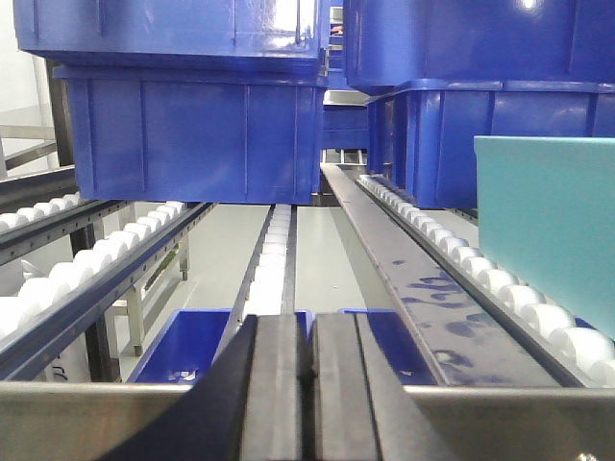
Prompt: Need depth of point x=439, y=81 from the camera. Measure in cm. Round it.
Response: Roughly 60 cm

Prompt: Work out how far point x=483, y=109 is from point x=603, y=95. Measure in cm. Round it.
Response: Roughly 15 cm

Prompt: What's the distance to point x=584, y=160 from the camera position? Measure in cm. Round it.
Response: Roughly 29 cm

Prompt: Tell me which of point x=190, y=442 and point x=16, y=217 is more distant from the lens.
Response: Point x=16, y=217

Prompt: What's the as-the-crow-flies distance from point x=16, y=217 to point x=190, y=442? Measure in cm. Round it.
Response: Roughly 56 cm

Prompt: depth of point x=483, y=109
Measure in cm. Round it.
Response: Roughly 61 cm

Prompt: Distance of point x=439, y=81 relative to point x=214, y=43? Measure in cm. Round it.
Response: Roughly 28 cm

